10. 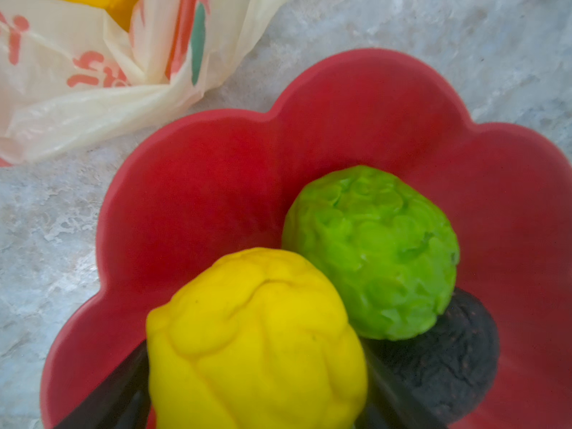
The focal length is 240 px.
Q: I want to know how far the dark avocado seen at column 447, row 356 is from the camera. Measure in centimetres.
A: Close to 12.3 centimetres.
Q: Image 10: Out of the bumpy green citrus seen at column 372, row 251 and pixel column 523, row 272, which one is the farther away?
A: That would be pixel column 523, row 272.
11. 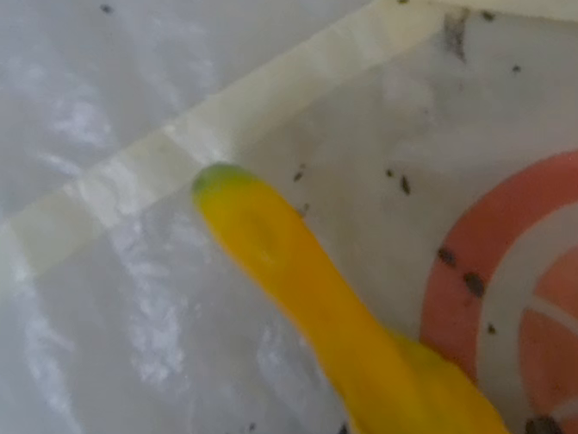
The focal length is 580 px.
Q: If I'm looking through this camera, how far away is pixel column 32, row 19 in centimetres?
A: Roughly 9.5 centimetres.
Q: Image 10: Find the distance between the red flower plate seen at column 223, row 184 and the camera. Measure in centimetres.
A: I'd say 11.0 centimetres.
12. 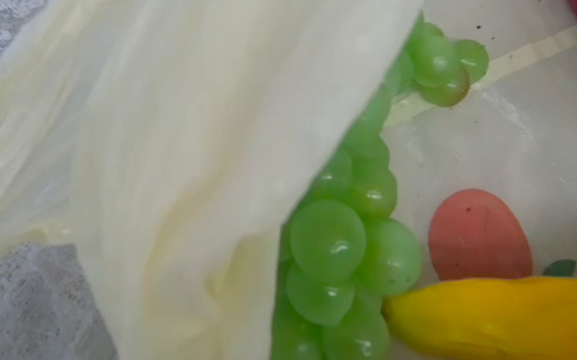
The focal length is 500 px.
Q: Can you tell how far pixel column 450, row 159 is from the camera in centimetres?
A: I'd estimate 21.8 centimetres.
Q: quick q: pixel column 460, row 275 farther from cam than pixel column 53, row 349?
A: yep
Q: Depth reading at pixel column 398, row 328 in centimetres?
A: Pixel column 398, row 328 sits about 18.1 centimetres away.
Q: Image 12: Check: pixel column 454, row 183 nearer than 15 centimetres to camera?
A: nope
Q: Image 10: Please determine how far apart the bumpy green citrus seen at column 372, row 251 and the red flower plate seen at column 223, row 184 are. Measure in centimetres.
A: Around 6.9 centimetres, point to point.
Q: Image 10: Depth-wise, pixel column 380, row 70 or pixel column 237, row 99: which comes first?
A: The nearer one is pixel column 380, row 70.
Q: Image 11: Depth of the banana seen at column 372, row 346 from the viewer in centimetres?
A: 8.1 centimetres.
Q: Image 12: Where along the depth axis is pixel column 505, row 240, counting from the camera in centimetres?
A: It's about 21.5 centimetres away.
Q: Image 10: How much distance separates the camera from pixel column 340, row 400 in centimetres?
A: Around 6.6 centimetres.
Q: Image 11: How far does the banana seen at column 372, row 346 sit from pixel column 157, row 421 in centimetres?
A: Roughly 4.7 centimetres in a straight line.
